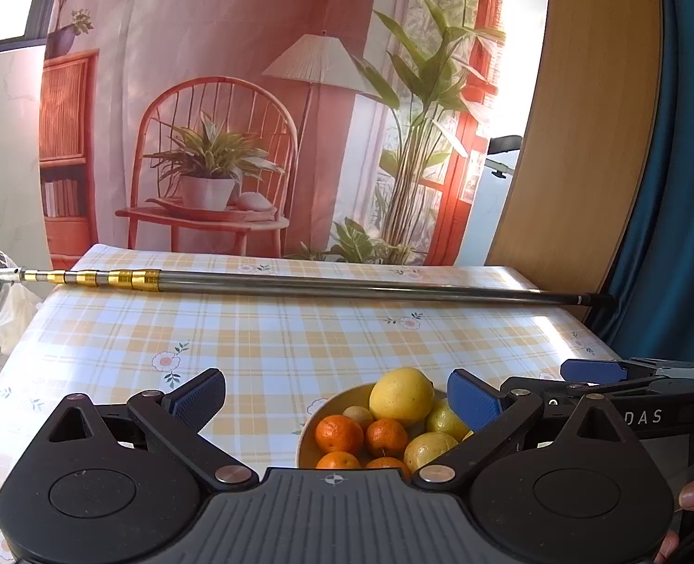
If you measured from the camera, would pixel (318, 281) or pixel (391, 90) be closer? Tell me briefly. Pixel (318, 281).
Is pixel (418, 77) or pixel (275, 7) the nearer one? Tell me briefly. Pixel (275, 7).
Pixel (155, 212) is how far from the camera in inches? Tell me briefly. That's 33.0 inches.
Depth comparison between pixel (458, 186) and pixel (255, 40): which is farther? Tell me briefly. Pixel (458, 186) is farther.
